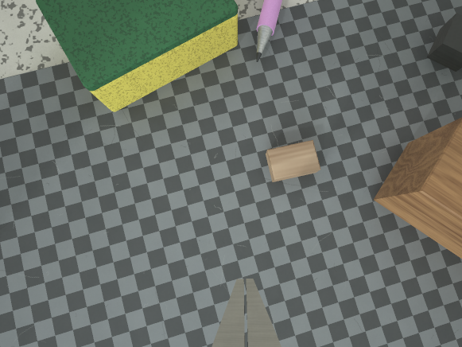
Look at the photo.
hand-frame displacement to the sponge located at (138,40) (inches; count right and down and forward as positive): (-2.6, -5.1, +2.3)
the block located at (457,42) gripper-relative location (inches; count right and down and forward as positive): (+6.1, -5.5, +3.4)
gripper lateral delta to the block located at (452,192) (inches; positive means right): +4.4
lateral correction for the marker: right
